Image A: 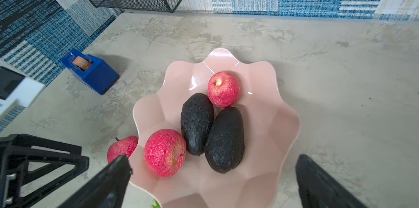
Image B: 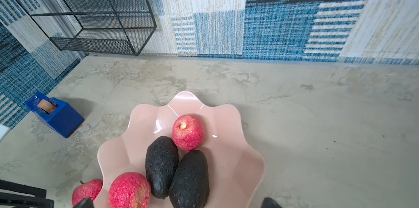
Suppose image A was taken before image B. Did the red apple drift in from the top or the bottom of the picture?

The top

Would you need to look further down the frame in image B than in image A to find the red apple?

Yes

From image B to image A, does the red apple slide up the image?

Yes

